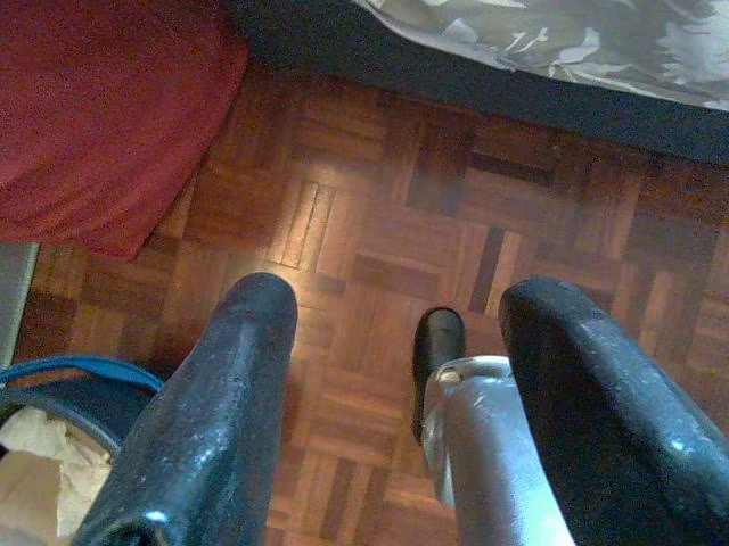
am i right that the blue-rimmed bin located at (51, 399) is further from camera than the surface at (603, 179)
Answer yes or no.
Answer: No
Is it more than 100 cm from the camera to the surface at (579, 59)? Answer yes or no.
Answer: No
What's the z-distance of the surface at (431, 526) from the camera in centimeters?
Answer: About 66.4 cm
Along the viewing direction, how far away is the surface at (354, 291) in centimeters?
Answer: About 66.5 cm
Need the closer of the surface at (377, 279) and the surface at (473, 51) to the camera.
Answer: The surface at (473, 51)
